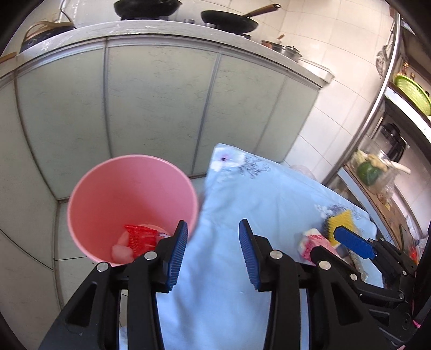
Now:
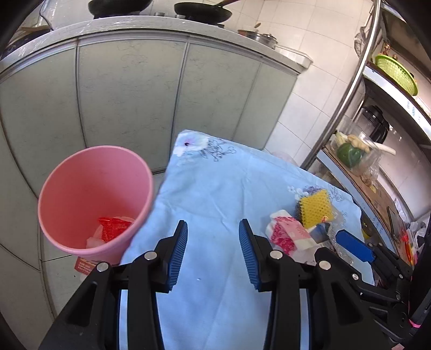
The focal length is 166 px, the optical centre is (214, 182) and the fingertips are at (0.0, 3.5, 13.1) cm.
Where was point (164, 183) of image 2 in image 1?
[207, 199]
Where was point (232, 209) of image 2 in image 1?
[270, 226]
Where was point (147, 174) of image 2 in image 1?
[191, 189]
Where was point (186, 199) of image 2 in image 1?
[229, 216]
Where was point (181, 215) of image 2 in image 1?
[225, 232]
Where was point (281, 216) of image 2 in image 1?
[313, 234]
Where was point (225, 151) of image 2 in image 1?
[261, 169]
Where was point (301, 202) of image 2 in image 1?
[329, 221]
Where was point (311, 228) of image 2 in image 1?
[336, 245]
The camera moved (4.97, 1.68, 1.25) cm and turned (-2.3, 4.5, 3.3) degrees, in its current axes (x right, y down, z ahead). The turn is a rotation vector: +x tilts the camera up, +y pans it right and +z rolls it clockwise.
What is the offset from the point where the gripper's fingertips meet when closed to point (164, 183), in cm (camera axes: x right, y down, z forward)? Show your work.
Match in image 1: (207, 199)
Lens distortion: small
With the camera's turn undone = (207, 199) rotated by (2.3, -4.5, -3.3) degrees = (195, 193)
Disparity in x = 195 − 164 = 31 px
Pixels from centre = 195 − 214 = -19 px
Depth = (focal length × move right − pixels from centre × move ahead) / disparity = (166 × 4.97 − (-19) × 1.25) / 31 = (825.02 − (-23.75)) / 31 = 848.77 / 31 = 27.4 cm
Right of the camera ≈ -8.5 cm
Down from the camera ≈ 0.1 cm
From the fingertips = (right, down, depth) − fingertips = (-8.5, 0.1, 27.4) − (0.0, 3.5, 13.1) = (-8.5, -3.4, 14.3) cm
Would closing now pinch that exact spot? no
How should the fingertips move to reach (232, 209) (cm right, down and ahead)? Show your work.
Match in image 1: (270, 226)
Lens distortion: too large to triangulate
Depth by eye ≈ 27.3 cm
Right of the camera = (x − centre x) × depth / focal length = (232 − 214) × 27.3 / 166 = 3.0 cm
Down from the camera = (y − centre y) × depth / focal length = (209 − 182) × 27.3 / 166 = 4.4 cm
From the fingertips = (right, down, depth) − fingertips = (3.0, 4.4, 27.3) − (0.0, 3.5, 13.1) = (3.0, 0.9, 14.2) cm
Would closing now pinch that exact spot? no
